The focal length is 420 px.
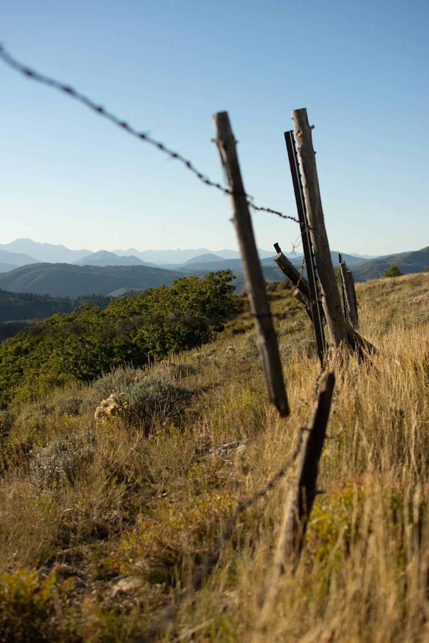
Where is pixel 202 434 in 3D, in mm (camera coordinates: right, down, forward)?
(-150, 1385, 5164)

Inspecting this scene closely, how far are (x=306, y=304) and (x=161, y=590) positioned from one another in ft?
10.2

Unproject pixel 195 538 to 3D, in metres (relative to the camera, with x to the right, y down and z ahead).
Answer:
(-0.13, 1.54, 3.00)

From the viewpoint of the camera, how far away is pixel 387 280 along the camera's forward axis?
35531mm

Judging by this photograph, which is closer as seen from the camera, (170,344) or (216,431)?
(216,431)

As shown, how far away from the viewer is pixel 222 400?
6.36m

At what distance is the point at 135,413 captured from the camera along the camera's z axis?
20.7 ft

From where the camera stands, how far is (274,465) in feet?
11.5

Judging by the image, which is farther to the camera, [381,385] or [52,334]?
[52,334]

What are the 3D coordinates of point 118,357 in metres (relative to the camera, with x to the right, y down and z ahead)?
(-3.73, 1.39, 16.31)

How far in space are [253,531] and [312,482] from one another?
704 mm

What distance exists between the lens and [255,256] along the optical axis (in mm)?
2178

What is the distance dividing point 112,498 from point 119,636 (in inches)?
65.9

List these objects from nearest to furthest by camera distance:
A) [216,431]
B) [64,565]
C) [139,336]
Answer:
[64,565]
[216,431]
[139,336]

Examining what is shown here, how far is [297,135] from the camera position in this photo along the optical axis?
13.7 feet

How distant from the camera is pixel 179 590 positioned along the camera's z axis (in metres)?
2.47

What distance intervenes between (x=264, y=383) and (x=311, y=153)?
371 cm

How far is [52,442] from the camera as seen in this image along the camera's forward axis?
17.5 ft

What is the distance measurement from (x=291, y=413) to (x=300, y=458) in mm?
1709

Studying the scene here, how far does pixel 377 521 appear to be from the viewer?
7.04ft

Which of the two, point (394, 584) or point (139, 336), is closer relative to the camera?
point (394, 584)

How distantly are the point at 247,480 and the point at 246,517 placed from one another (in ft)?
1.52

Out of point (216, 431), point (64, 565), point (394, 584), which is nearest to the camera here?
point (394, 584)
